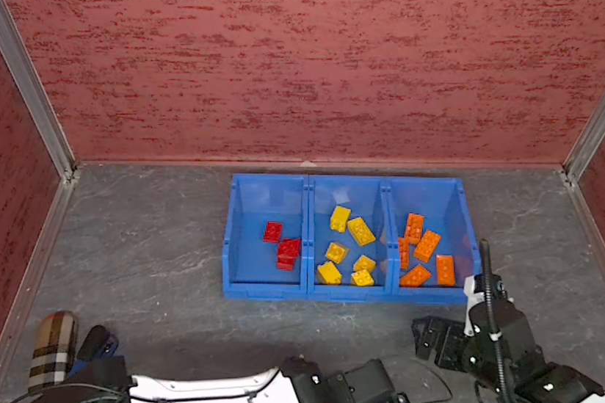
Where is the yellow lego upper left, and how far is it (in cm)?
(330, 276), 101.2 cm
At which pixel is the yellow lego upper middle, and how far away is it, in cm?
(340, 215), 112.1 cm
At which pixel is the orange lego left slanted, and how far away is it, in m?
(418, 275), 1.041 m
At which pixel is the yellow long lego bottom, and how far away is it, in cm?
(360, 231), 109.9 cm
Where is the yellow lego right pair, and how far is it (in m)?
(335, 252), 1.069 m
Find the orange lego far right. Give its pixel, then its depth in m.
(414, 227), 1.106 m
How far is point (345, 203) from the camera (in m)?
1.14
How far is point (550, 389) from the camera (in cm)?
60.3
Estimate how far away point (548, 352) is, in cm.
95.2
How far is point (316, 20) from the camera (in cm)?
97.6
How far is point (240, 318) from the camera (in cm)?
99.5
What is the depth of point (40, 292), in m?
1.03
